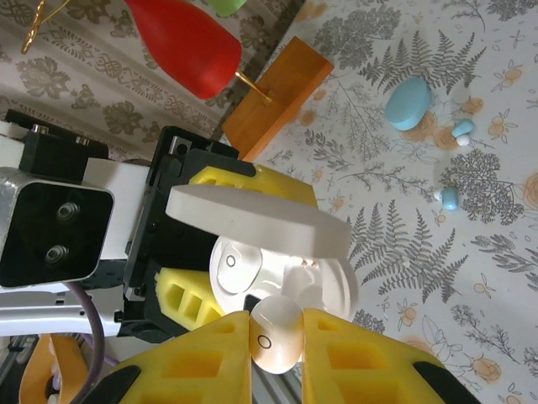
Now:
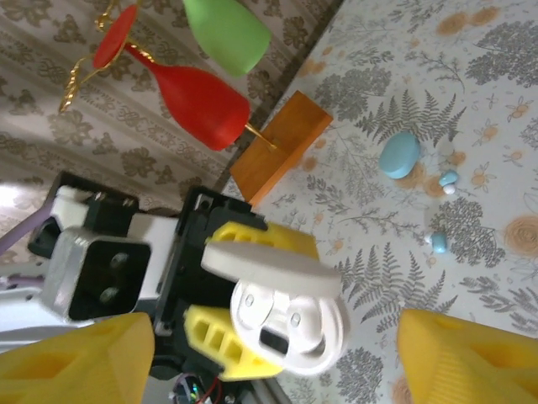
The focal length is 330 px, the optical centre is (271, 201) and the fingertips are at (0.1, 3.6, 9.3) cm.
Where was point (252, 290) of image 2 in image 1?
[235, 248]
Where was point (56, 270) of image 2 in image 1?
out of view
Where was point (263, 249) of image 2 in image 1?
[248, 194]
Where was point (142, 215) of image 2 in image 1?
[103, 160]
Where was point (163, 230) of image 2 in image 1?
[131, 179]
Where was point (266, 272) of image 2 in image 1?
[251, 221]
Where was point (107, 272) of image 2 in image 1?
[52, 225]
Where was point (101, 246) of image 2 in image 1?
[40, 191]
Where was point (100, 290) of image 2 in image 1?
[45, 249]
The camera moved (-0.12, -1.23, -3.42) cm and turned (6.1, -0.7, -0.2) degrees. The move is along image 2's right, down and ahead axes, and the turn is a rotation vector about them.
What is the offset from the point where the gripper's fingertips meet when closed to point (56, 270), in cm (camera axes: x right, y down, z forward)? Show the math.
In image 1: out of view, so can't triangulate
Depth ≈ 15.2 cm
Right of the camera = (x − centre x) × depth ÷ focal length = (56 − 271) × 15.2 ÷ 330 = -9.9 cm
Down from the camera = (y − centre y) × depth ÷ focal length = (270 − 201) × 15.2 ÷ 330 = 3.2 cm
From the fingertips = (right, down, depth) − fingertips = (-9.9, 3.2, 15.2) − (0.1, 3.6, 9.3) = (-10.0, -0.4, 5.9) cm
If I closed now, would that point be between the fingertips? no
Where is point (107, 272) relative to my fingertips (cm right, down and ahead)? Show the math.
In image 1: (52, 225)
Lens distortion: small
Corrected for the turn = (52, 225) rotated by (-6.1, 0.7, 0.2) degrees = (55, 260)
Shift in x = 55 − 107 = -52 px
Pixels from centre = 55 − 271 = -216 px
Depth = (focal length × move right − pixels from centre × move ahead) ÷ shift = (330 × (-0.12) − (-216) × (-3.42)) ÷ (-52) = (-39.6 − 738.72) ÷ (-52) = -778.32 ÷ (-52) = 15.0 cm
Right of the camera = (x − centre x) × depth ÷ focal length = (107 − 271) × 15.0 ÷ 330 = -7.5 cm
Down from the camera = (y − centre y) × depth ÷ focal length = (272 − 201) × 15.0 ÷ 330 = 3.2 cm
From the fingertips = (right, down, depth) − fingertips = (-7.5, 3.2, 15.0) − (0.1, 3.6, 9.3) = (-7.6, -0.4, 5.7) cm
If I closed now, would that point be between the fingertips? no
